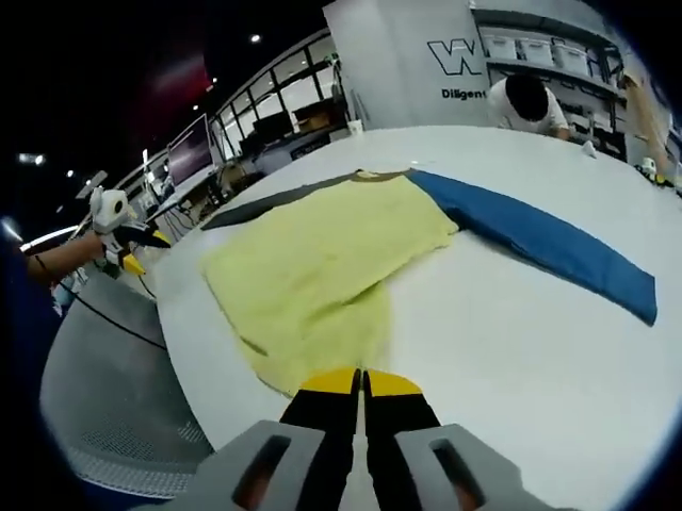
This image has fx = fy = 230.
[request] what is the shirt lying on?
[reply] a white tabletop
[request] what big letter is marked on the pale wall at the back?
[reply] a black outlined w
[request] The point at <330, 110> and the point at <520, 242>: which one is nearer to the camera? Use a full sentence.
[reply] Looking at the point at <330, 110> and the point at <520, 242>, what sits nearer the lens is the point at <520, 242>.
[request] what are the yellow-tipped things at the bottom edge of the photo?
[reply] they're the fingers of the gripper the camera is mounted on.
[request] Determine whether the blue sleeve at <538, 240> or the grey sleeve at <266, 200> is closer to the camera. Use a full sentence.
[reply] When the blue sleeve at <538, 240> and the grey sleeve at <266, 200> are compared by distance to the camera, the closer is the blue sleeve.
[request] dist the grey sleeve at <266, 200> to the point at <344, 190> (millimetres)? Use a full sentence.
[reply] Measured in 3D, the distance from the grey sleeve at <266, 200> to the point at <344, 190> is 228 millimetres.
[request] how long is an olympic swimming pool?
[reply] an olympic pool is 50 metres long.
